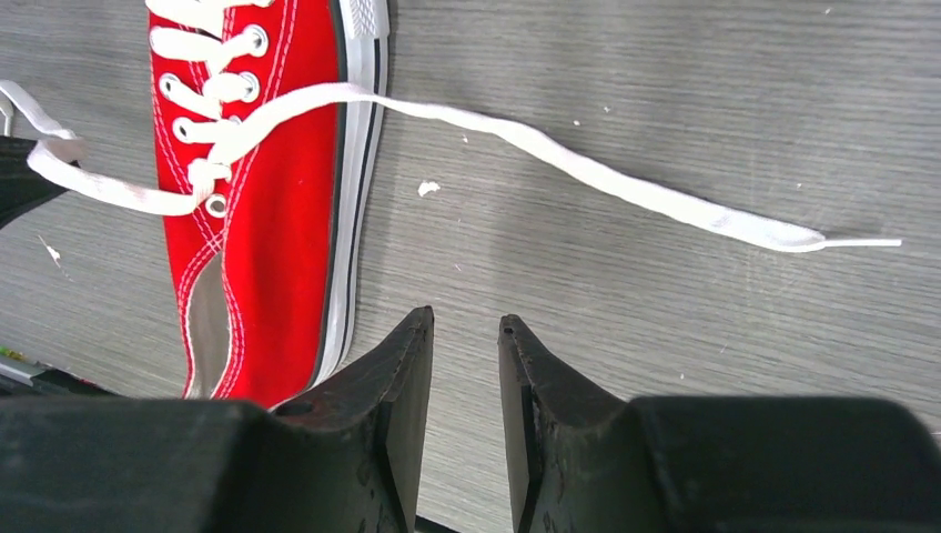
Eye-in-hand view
1. How far does the TCP still need to travel forward to reach the level of the shoe at pixel (265,150)? Roughly is fine.
About 6 cm
2. how far sideways is the shoe at pixel (265,150) from the tool tip
Roughly is fine.
Left 7 cm
